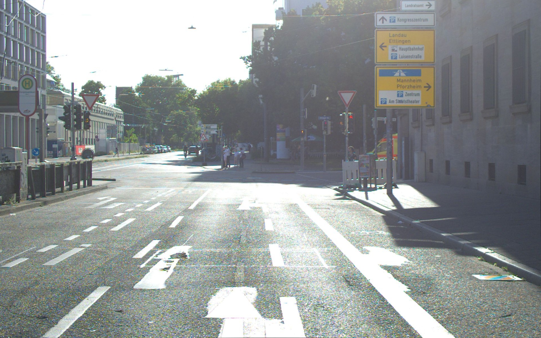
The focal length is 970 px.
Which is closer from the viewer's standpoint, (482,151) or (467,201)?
(467,201)

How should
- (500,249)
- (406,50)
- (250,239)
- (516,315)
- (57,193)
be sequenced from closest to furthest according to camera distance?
(516,315), (500,249), (250,239), (57,193), (406,50)

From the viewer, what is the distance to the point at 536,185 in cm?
2563

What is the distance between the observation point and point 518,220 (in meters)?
18.6

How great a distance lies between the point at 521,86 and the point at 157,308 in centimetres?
1971

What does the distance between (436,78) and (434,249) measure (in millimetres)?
17551

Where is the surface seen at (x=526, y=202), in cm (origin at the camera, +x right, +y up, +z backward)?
(619, -88, -2316)

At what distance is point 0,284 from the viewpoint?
35.2 feet

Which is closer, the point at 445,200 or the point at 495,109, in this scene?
the point at 445,200

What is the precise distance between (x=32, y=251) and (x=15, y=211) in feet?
28.7

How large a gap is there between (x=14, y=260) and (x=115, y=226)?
5.74m

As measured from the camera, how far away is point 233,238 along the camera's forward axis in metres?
16.5

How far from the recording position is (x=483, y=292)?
10.5 meters

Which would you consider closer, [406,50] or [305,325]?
[305,325]

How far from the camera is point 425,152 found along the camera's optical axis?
41.1 metres

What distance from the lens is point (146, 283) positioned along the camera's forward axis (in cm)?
1097

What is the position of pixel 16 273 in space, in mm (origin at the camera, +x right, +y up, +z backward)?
(-3042, -1292, -11657)

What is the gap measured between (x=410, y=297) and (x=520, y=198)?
15211mm

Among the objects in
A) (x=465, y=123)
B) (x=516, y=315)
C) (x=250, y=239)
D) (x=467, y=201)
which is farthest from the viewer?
(x=465, y=123)

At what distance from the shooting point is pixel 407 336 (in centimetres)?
792

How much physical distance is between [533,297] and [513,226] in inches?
292

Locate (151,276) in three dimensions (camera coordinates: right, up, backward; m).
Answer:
(-1.41, -1.32, -11.63)

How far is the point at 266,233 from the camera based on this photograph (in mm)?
17520
